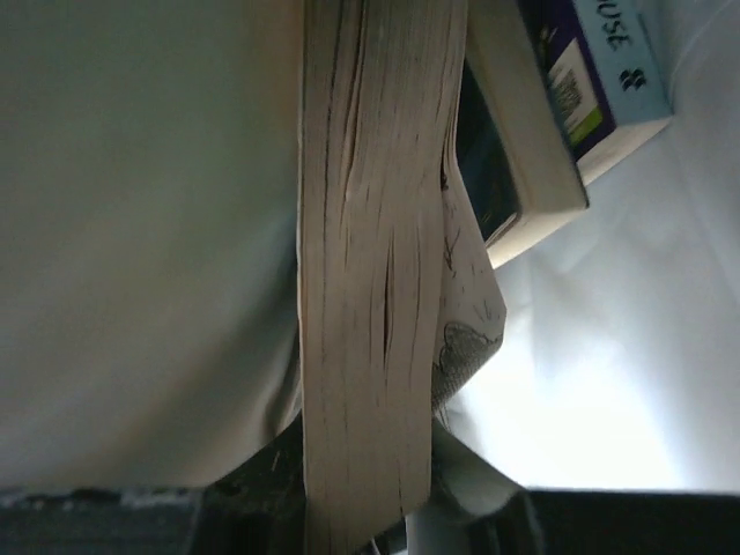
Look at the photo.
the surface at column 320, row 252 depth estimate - 79 mm
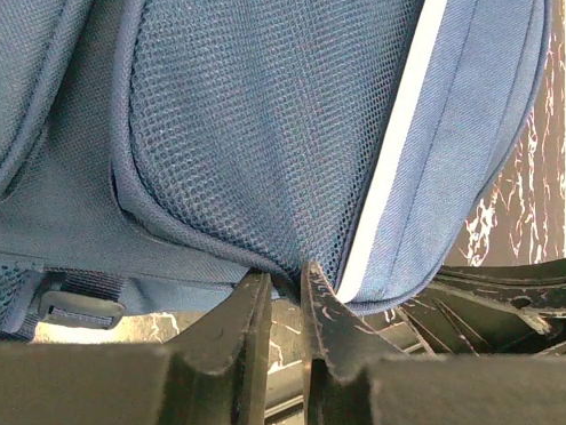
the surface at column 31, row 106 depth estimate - 129 mm
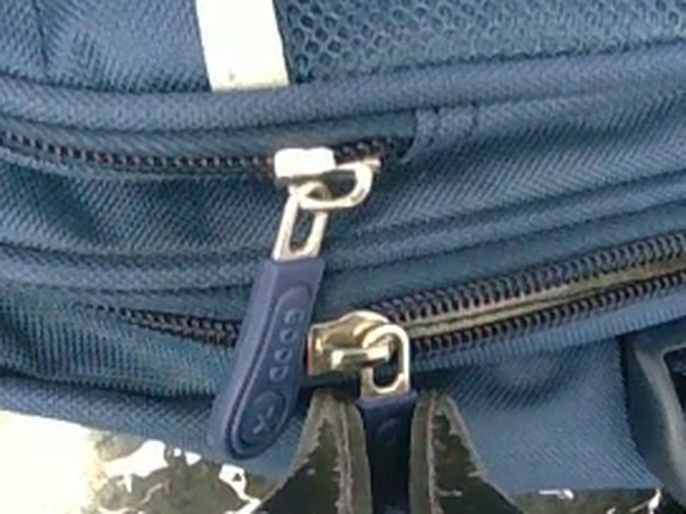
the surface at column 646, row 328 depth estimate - 153 mm
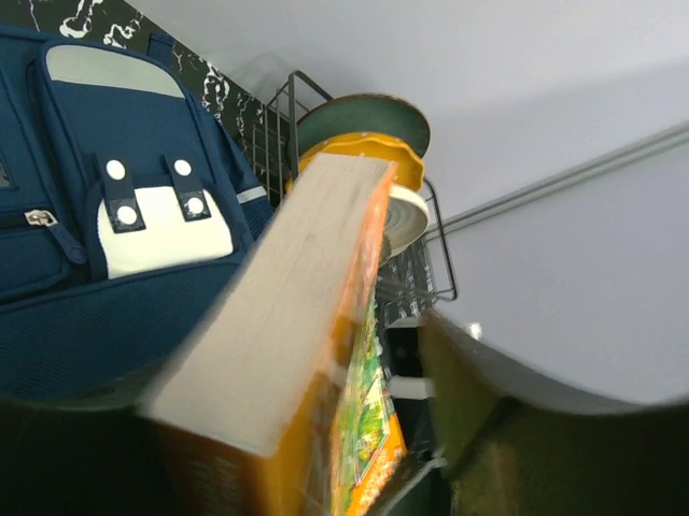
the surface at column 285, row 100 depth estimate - 637 mm
